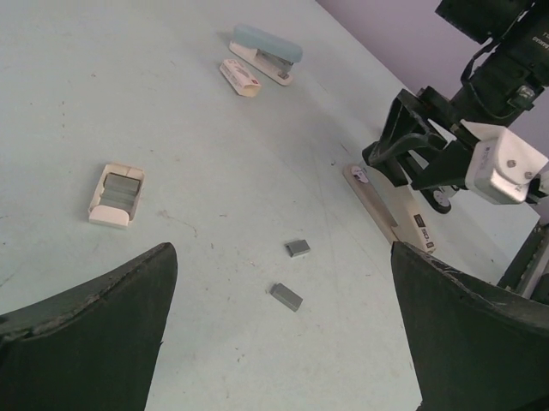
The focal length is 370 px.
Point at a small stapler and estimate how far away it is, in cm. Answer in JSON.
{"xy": [268, 51], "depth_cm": 52.0}
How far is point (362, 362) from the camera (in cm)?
32.4
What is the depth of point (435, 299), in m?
0.106
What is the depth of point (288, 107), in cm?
51.6
